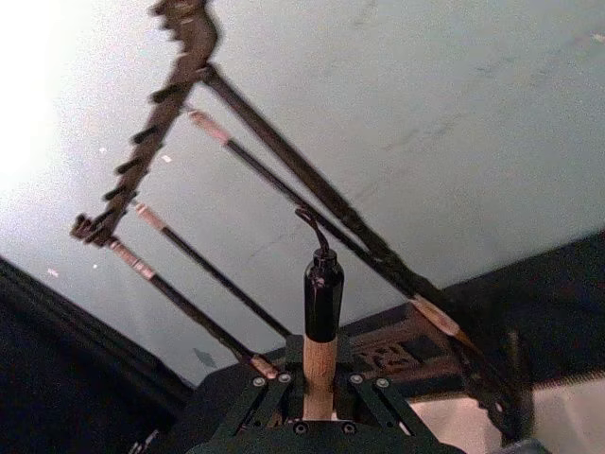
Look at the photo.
<question>What is the true 3D distance from point (42, 380) to point (357, 275)? Answer in a sentence.</question>
<answer>They're about 84.1 centimetres apart.</answer>
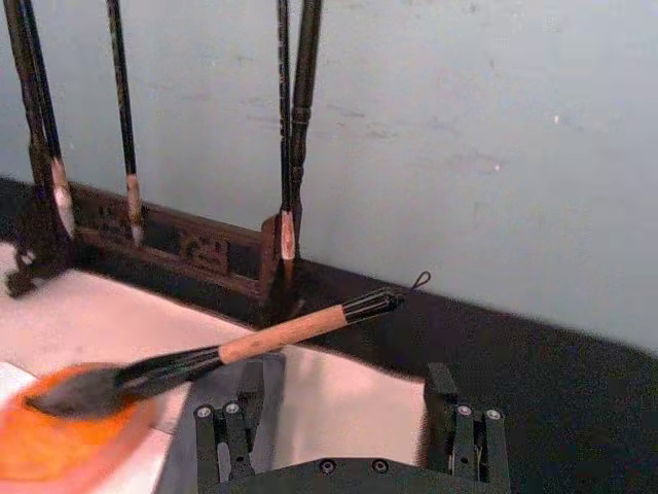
<question>What is the true 3D distance from point (25, 20) to point (104, 427)? Answer in a sentence.</question>
<answer>They're about 30.0 centimetres apart.</answer>
